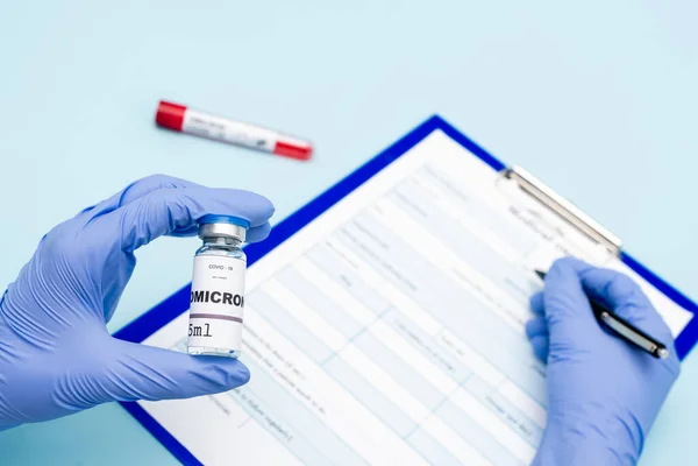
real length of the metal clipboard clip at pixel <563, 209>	3.2 inches.
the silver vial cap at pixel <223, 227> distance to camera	21.6 inches.
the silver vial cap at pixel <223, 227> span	0.9 inches.
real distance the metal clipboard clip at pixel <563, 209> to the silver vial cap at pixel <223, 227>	9.7 inches.
